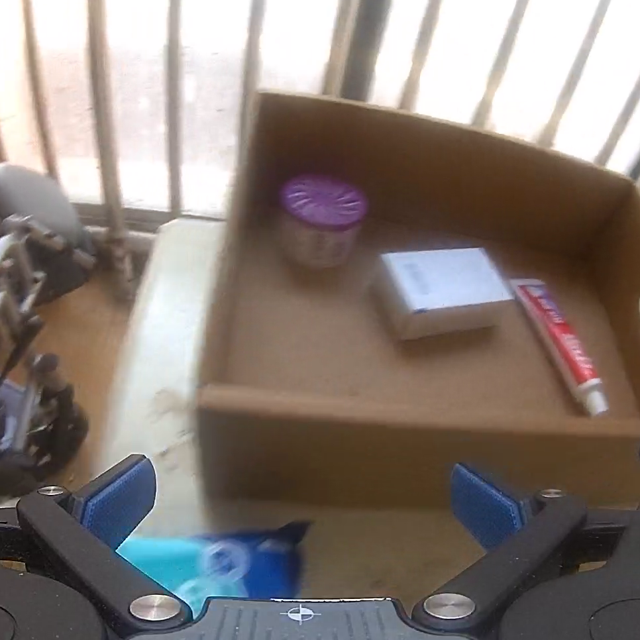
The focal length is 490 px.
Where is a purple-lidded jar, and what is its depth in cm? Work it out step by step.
Position in the image: (321, 217)
Edges: (281, 221), (362, 221)
Apparent size = 362 - 281 = 81 px
Physical size ≈ 6.0 cm
Distance from the camera = focal length * physical size / apparent size = 490 * 6.0 / 81 = 36.3 cm
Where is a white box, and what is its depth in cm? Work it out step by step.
Position in the image: (428, 292)
Edges: (440, 250), (446, 332)
Apparent size = sqrt((446 - 440)^2 + (332 - 250)^2) = 82 px
Physical size ≈ 6.0 cm
Distance from the camera = focal length * physical size / apparent size = 490 * 6.0 / 82 = 35.9 cm
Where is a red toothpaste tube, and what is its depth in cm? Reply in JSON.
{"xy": [553, 328], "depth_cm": 36.0}
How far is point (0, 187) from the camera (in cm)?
58.6
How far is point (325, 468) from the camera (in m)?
0.227
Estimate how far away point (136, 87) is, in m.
0.688
